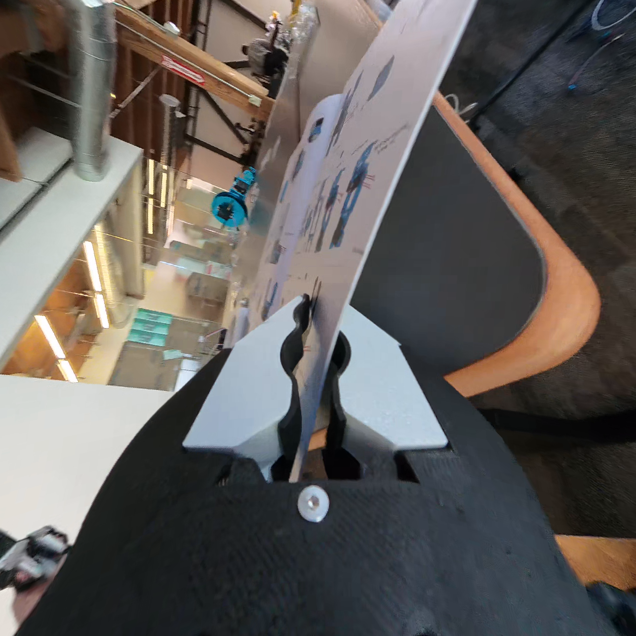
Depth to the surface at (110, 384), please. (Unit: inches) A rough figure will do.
94
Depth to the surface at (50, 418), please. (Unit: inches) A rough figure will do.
79
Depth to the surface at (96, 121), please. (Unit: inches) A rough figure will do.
112
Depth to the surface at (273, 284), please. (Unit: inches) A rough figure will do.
12
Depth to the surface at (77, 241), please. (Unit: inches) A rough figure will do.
113
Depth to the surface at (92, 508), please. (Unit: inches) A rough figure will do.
2
